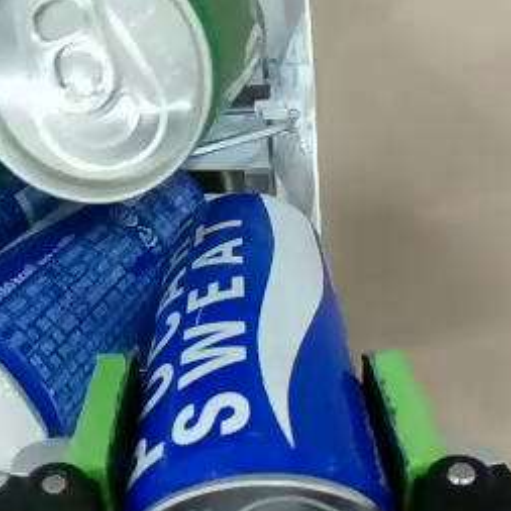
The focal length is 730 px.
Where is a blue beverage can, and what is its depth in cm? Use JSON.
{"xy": [251, 479], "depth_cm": 10.2}
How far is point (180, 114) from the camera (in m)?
0.14
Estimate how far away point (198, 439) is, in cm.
11.2
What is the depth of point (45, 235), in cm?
20.4
